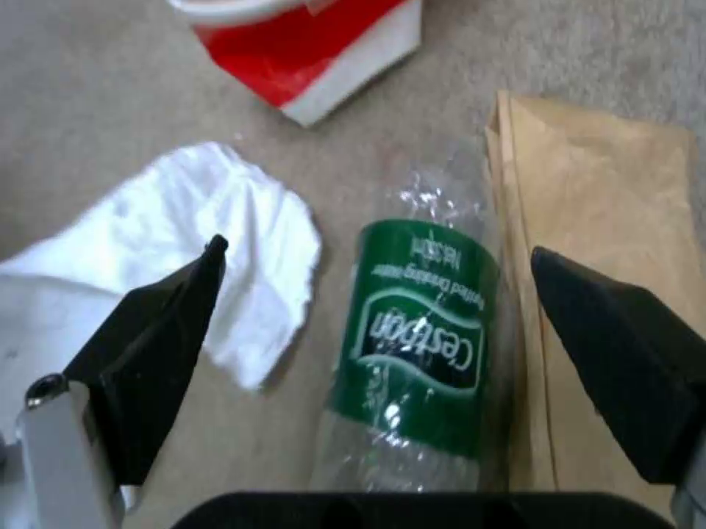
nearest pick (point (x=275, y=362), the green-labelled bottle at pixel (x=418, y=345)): green-labelled bottle at pixel (x=418, y=345)
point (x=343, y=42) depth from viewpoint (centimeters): 19.8
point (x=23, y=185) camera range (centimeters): 23.1
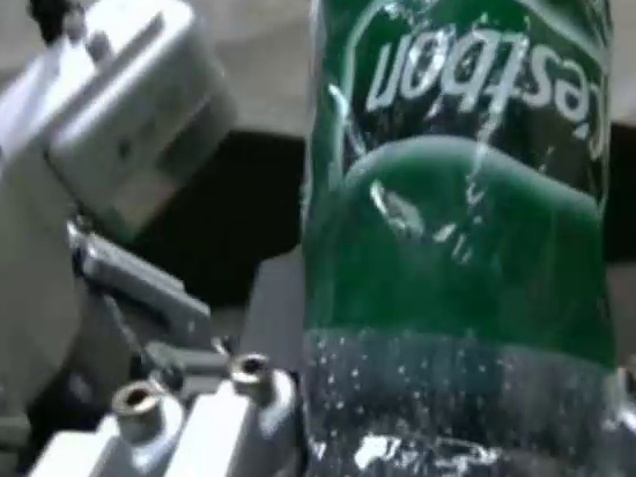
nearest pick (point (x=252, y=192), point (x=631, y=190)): point (x=252, y=192)
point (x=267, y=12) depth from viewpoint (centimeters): 44.2
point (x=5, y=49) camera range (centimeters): 39.8
